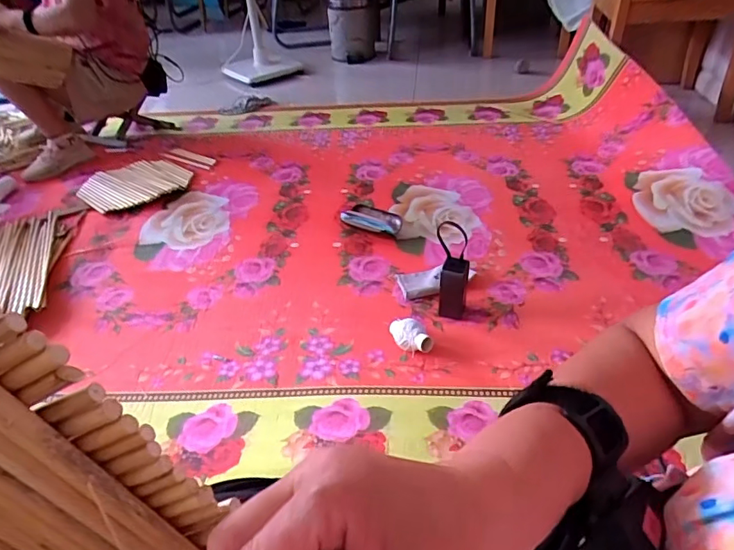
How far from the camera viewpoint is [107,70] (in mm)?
1647

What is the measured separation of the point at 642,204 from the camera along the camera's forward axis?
4.408 ft

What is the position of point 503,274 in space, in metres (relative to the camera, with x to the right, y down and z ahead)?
(0.317, -0.001, 1.166)

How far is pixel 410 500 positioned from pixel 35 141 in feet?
7.174

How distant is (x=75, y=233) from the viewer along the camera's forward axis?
1.379m

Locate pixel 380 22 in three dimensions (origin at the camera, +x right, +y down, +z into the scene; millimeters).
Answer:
(66, -1210, 2404)

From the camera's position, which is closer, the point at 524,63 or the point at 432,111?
the point at 432,111

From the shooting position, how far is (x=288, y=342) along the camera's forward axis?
1035 mm

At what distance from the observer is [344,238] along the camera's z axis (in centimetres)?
128.8

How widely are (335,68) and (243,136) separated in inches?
24.81

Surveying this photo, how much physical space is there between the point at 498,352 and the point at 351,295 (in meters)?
0.345

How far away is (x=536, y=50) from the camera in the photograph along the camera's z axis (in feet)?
7.157

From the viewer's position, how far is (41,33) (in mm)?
1506

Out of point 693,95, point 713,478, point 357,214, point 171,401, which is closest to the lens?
point 713,478

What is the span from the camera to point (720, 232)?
1.230 m

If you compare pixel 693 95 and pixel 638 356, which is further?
pixel 693 95

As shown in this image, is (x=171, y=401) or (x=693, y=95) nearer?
(x=171, y=401)

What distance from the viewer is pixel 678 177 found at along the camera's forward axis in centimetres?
137.8

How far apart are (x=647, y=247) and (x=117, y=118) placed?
5.966ft

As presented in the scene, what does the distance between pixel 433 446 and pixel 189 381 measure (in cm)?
48.4

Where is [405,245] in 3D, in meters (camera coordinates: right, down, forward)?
(0.096, -0.073, 1.264)

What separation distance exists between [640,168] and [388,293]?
0.883m

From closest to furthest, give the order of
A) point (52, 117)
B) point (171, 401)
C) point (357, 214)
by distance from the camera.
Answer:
point (171, 401), point (357, 214), point (52, 117)
